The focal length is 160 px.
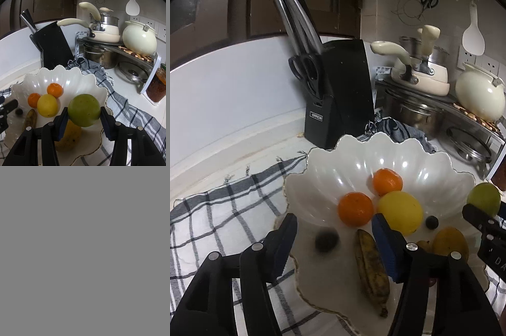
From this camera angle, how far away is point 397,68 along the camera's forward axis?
351 millimetres

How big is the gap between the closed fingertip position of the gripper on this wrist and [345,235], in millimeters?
71

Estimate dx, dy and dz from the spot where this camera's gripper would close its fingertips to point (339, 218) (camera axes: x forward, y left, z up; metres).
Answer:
(0.076, -0.005, -0.025)

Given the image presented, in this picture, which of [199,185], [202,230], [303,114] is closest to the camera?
[202,230]

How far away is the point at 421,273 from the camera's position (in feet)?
0.168

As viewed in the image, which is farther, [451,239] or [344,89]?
[344,89]

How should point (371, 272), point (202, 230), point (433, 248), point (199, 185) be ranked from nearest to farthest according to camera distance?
point (371, 272) < point (433, 248) < point (202, 230) < point (199, 185)

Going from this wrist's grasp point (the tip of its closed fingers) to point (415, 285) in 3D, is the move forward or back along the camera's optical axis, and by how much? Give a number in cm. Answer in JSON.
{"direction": "back", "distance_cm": 8.3}

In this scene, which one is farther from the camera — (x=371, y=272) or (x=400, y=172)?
(x=400, y=172)

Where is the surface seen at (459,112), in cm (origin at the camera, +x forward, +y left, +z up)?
(27.7, -28.7, 13.6)

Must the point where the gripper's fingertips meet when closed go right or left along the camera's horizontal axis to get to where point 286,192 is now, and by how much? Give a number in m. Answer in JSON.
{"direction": "left", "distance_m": 0.053}

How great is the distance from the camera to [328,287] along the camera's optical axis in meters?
0.112

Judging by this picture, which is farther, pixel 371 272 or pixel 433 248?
pixel 433 248

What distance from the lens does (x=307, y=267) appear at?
120 millimetres

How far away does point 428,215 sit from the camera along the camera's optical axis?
0.702 feet

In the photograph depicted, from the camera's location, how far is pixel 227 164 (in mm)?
291

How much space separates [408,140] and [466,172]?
11.9cm

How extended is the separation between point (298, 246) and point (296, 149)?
24.2 cm

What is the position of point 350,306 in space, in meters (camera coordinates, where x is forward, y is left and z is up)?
(0.099, -0.012, -0.120)

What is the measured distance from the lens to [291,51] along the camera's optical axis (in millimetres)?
265

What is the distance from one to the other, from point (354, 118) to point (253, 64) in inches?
9.60

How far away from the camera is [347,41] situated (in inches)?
9.02

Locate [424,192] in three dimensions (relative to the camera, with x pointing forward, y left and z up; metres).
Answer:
(0.242, -0.149, -0.040)

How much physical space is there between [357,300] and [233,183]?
272 mm

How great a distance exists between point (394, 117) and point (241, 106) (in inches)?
14.72

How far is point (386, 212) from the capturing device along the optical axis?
0.173 m

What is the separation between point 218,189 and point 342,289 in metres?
0.268
